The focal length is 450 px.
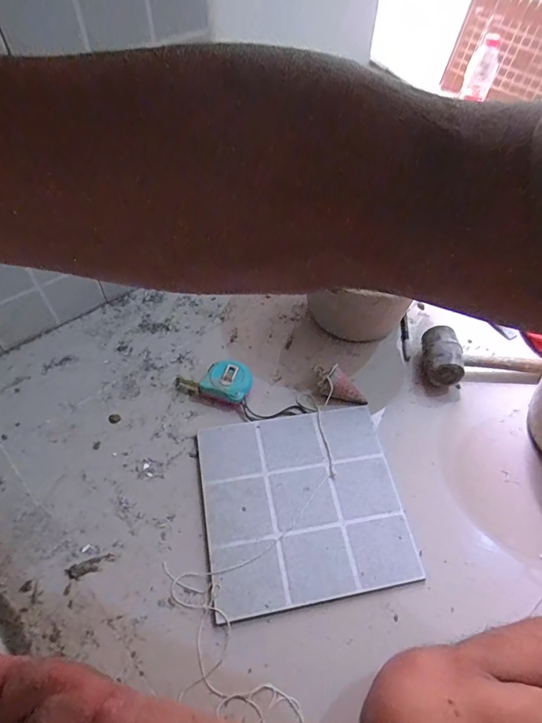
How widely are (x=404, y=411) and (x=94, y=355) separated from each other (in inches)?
18.86

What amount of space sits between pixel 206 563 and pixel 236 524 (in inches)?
2.23

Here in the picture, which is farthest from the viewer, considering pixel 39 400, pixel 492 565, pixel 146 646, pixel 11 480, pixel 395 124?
pixel 39 400

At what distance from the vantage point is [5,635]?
1.578ft

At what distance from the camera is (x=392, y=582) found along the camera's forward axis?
50.9cm

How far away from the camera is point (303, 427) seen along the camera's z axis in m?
0.637

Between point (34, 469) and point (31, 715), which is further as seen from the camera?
point (34, 469)

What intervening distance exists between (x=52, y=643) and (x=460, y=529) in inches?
19.40

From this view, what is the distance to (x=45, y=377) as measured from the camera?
0.692 metres

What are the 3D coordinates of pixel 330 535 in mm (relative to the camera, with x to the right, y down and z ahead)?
(74, 218, 540)

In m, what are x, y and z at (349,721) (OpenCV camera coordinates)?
(0.081, 0.370, 0.429)

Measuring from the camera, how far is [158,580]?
0.518 metres

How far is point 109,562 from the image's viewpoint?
0.532 metres

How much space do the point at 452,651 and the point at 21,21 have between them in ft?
2.473

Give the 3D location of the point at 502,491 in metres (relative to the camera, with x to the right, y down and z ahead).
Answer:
(0.320, 0.181, 0.591)

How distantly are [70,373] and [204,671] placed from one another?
45.2cm

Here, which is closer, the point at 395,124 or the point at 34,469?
the point at 395,124

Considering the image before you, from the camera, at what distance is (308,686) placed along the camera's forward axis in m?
0.449

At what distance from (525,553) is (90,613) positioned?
0.528 m

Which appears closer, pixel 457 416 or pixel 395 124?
pixel 395 124

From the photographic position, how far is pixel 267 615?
19.20 inches

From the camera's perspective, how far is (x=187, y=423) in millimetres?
652

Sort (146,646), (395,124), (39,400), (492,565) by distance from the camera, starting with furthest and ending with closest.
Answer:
(39,400), (492,565), (146,646), (395,124)
